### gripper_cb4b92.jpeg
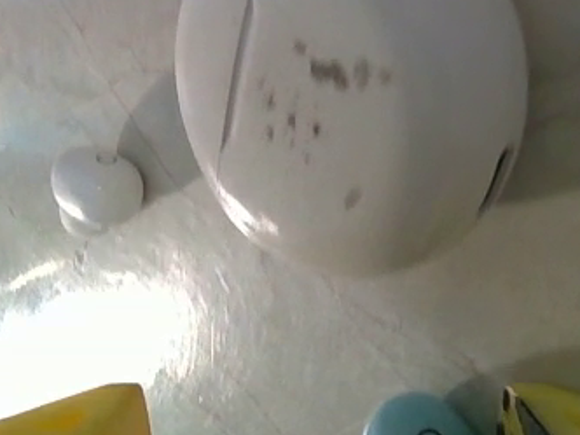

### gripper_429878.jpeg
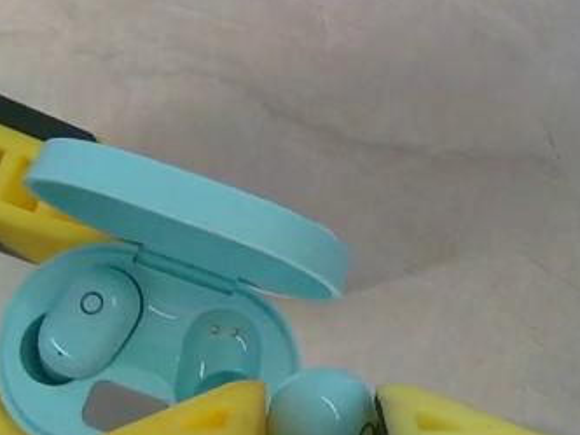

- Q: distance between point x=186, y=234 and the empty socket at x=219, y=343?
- Around 32 mm
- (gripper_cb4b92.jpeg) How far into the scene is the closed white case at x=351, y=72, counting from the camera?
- Around 71 mm
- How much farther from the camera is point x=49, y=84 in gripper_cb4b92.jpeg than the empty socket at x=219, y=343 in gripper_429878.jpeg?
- 30 mm
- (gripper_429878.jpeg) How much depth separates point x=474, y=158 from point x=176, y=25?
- Around 82 mm
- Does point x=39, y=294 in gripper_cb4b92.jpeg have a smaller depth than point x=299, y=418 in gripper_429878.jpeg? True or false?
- False
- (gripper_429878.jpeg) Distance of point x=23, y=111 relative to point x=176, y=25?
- Around 351 mm
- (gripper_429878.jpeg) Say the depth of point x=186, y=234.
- Around 111 mm
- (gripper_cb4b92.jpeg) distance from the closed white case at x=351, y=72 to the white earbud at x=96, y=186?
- Around 82 mm
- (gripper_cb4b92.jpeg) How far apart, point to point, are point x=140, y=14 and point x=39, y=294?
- Around 105 mm
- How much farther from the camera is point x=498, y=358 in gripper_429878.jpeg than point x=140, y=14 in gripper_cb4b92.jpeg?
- 220 mm
